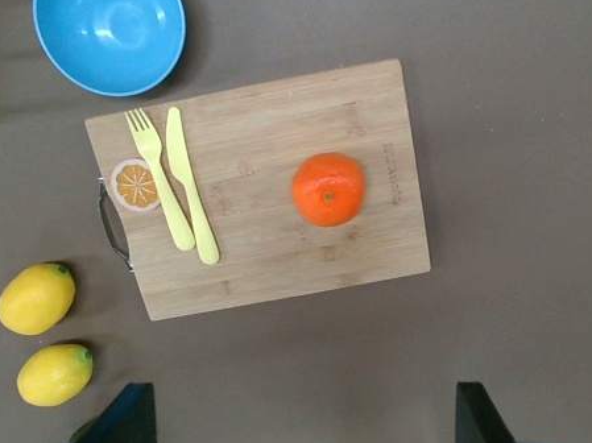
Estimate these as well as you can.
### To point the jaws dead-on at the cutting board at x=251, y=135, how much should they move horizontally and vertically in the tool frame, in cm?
Left by 8.2 cm, up by 9.8 cm

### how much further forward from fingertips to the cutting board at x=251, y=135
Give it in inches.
~14.8 in

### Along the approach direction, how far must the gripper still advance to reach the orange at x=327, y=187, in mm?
~330 mm

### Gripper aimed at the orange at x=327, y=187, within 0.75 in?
No

